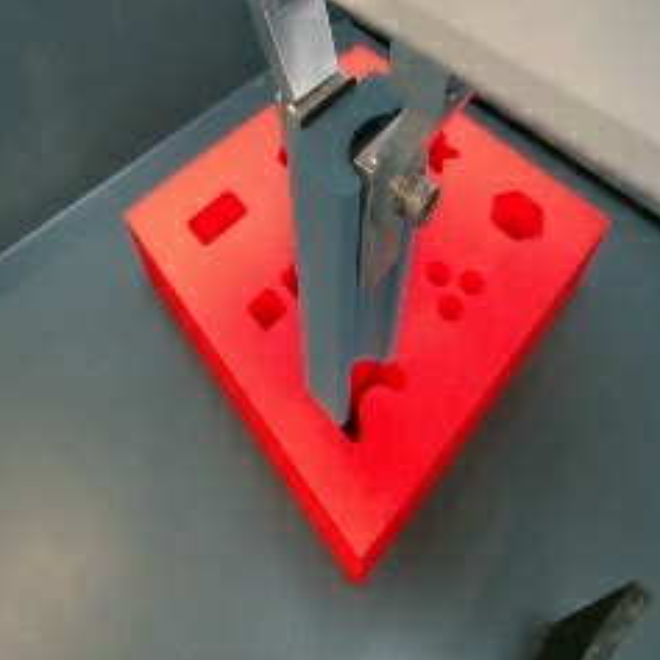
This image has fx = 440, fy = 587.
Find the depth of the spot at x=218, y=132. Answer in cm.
41 cm

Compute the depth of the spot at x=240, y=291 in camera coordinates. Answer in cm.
26 cm

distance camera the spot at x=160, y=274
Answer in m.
0.28 m

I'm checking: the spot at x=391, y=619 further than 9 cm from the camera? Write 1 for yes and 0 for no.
1

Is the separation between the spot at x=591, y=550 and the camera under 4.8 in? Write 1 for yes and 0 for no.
0

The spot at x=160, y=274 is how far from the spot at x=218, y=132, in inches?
7 in

